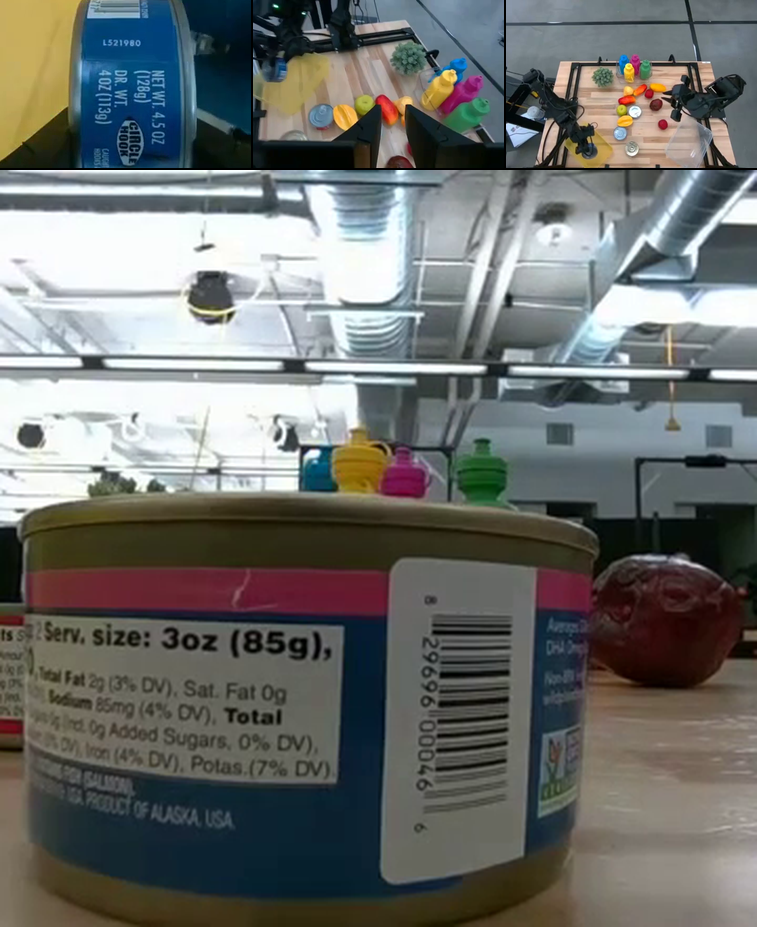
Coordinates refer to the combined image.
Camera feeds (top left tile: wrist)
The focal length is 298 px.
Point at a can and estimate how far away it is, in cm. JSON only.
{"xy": [133, 104], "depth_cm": 7.7}
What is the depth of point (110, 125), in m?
0.077
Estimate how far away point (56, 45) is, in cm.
23.4
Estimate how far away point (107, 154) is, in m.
0.078
